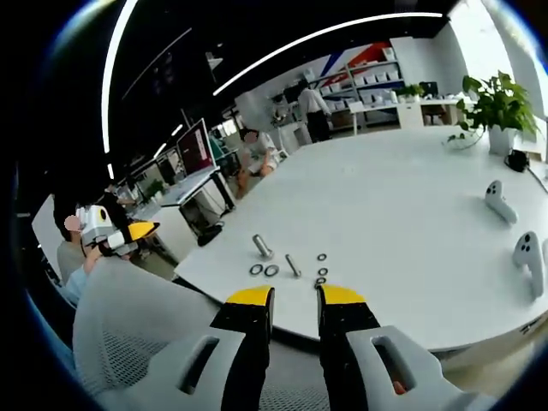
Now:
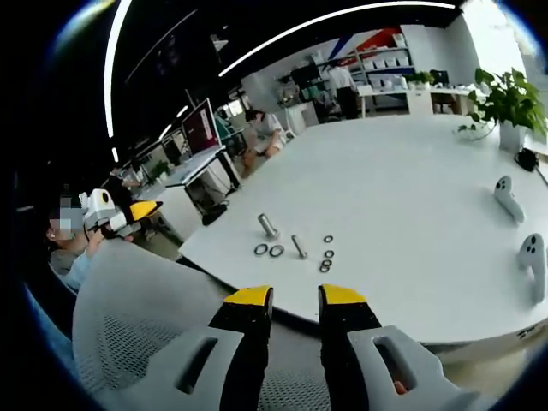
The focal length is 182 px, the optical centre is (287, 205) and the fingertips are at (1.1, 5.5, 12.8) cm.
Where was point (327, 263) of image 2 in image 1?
[321, 280]
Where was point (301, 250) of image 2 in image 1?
[296, 269]
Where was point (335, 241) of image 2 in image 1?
[328, 258]
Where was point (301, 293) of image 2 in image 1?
[297, 310]
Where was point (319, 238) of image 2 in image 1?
[313, 256]
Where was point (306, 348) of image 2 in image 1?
[305, 364]
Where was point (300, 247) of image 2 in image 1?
[295, 266]
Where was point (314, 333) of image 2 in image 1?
[312, 350]
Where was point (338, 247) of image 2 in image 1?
[332, 264]
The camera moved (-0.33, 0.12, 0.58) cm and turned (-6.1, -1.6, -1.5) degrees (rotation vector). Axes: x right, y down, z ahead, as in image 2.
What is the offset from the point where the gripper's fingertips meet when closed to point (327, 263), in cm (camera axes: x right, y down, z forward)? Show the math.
Match in image 1: (321, 280)
Lens distortion: small
With the camera's turn undone = (321, 280) rotated by (6.1, 1.6, 1.5) degrees = (323, 259)
Shift in x = 323 − 327 = -4 px, too small to triangulate
Estimated depth ≈ 31.3 cm
Right of the camera ≈ 7.2 cm
Down from the camera ≈ 10.5 cm
Offset = (right, down, depth) − fingertips = (7.2, 10.5, 31.3) − (1.1, 5.5, 12.8) = (6.1, 5.0, 18.5) cm
Between the fingers? no
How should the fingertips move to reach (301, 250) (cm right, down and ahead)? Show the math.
Match in image 1: (296, 269)
Lens distortion: small
With the camera's turn undone = (296, 269) rotated by (6.1, 1.6, 1.5) degrees = (299, 248)
Shift in x = 299 − 301 = -2 px, too small to triangulate
Estimated depth ≈ 33.3 cm
Right of the camera ≈ 2.7 cm
Down from the camera ≈ 8.4 cm
Offset = (right, down, depth) − fingertips = (2.7, 8.4, 33.3) − (1.1, 5.5, 12.8) = (1.6, 2.9, 20.5) cm
Between the fingers? no
